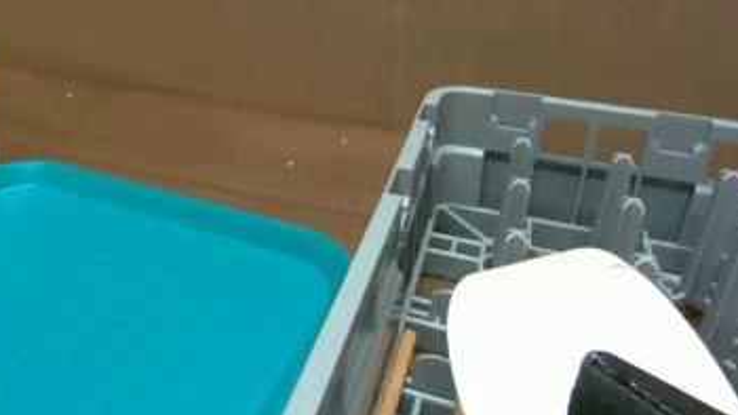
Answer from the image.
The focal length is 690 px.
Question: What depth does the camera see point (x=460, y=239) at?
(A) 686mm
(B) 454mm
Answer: B

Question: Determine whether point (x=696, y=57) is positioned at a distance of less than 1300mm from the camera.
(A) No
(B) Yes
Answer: B

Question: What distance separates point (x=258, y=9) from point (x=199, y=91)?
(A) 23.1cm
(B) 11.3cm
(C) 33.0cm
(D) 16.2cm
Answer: B

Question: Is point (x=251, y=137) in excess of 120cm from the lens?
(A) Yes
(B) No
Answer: B

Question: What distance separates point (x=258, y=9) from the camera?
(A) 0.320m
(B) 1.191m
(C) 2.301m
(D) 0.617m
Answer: D

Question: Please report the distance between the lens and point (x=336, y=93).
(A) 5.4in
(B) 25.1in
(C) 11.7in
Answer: B

